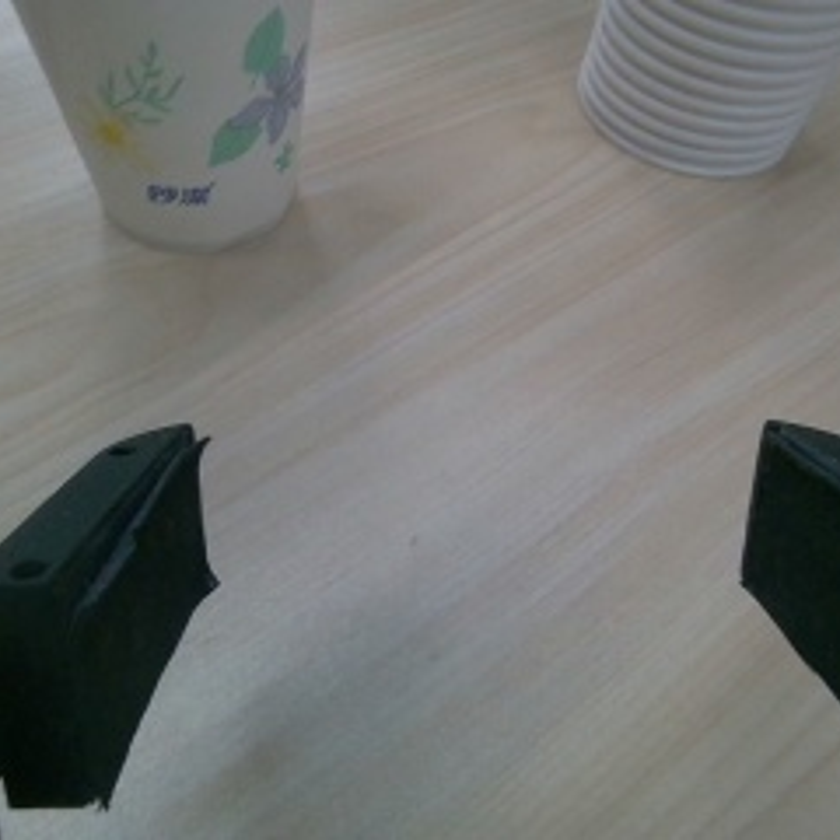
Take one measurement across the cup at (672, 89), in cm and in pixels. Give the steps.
Actual size ≈ 7.1 cm
Edges: (579, 89), (824, 89)
Size in pixels = 824 − 579 = 245 px
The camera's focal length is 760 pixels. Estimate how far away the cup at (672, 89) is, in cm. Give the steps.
Distance = focal length × actual size ÷ size in pixels = 760 × 7.1 ÷ 245 = 22.0 cm
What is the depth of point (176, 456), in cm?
8.9
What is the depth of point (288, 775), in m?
0.134
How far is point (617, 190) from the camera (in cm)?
22.9
